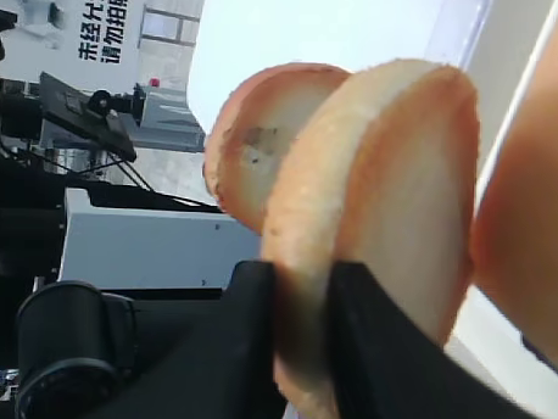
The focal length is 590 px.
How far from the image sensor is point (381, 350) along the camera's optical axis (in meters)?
0.085

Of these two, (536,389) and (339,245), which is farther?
(536,389)

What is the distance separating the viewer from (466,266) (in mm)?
173

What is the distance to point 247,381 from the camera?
8.1 centimetres

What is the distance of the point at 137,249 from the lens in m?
0.920

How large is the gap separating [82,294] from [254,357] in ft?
1.219

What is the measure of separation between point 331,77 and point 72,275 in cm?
70.2

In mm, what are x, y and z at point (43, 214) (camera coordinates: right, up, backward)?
(-345, -7, -897)

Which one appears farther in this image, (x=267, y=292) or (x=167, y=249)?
(x=167, y=249)

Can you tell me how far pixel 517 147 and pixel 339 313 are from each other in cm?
10.0

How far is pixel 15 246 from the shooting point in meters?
0.868

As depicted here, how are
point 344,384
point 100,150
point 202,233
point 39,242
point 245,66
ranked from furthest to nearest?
point 100,150 > point 202,233 > point 39,242 > point 245,66 > point 344,384

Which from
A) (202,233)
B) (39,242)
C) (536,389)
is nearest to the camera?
(536,389)

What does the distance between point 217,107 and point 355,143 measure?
0.486 m

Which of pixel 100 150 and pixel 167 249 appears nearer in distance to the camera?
pixel 167 249

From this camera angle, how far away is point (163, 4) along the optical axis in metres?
3.904

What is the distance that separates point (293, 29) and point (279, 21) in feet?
0.087

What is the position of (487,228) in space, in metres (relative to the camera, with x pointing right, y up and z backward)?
(0.065, -0.006, -0.184)

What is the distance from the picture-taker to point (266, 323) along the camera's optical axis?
0.338 feet

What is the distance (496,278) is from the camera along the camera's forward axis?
18.2 centimetres

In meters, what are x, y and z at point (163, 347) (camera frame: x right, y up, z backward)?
(-0.076, -0.091, -0.406)

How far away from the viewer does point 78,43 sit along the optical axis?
2412 mm
